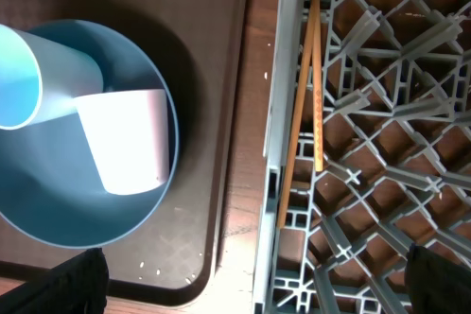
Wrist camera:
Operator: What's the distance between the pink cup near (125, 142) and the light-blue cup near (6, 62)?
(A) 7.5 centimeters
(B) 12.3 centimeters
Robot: (B)
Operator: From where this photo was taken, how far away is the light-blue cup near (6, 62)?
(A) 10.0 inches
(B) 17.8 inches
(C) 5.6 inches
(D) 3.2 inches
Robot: (A)
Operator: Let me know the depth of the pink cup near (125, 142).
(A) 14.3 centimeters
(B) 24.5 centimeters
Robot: (B)
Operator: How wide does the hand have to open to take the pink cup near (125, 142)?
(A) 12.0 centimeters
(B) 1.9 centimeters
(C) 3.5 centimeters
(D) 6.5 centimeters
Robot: (D)
